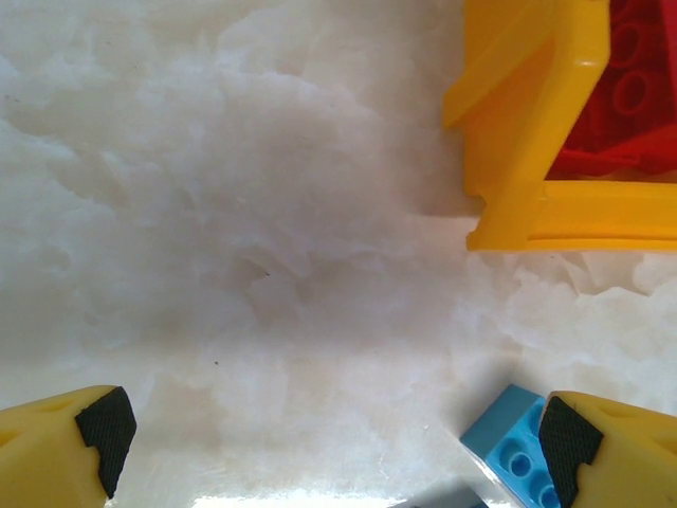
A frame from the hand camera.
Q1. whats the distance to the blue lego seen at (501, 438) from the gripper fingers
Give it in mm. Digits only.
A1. 84

